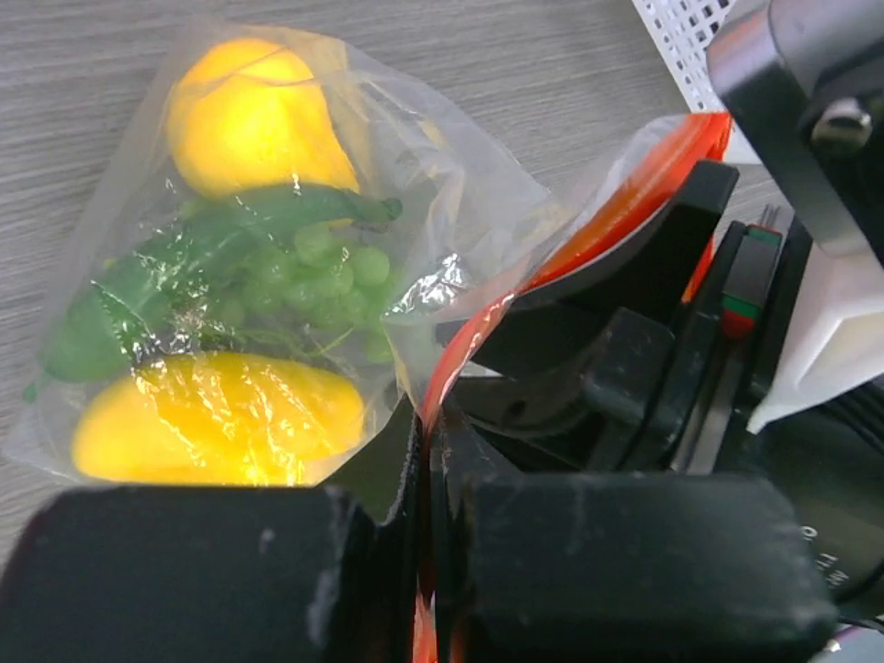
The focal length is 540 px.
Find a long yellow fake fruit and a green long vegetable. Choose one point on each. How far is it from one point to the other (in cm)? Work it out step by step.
Long yellow fake fruit: at (250, 123), depth ≈ 25.9 cm
Green long vegetable: at (112, 321), depth ≈ 24.7 cm
Difference across the image ≈ 11.2 cm
Depth difference = 25.9 - 24.7 = 1.2 cm
Total distance = sqrt(difference across the image^2 + depth difference^2) = sqrt(11.2^2 + 1.2^2) = 11.3 cm
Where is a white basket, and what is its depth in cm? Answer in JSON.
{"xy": [683, 26], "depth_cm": 34.2}
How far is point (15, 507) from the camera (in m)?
0.245
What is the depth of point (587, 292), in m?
0.155
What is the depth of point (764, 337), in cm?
9.8
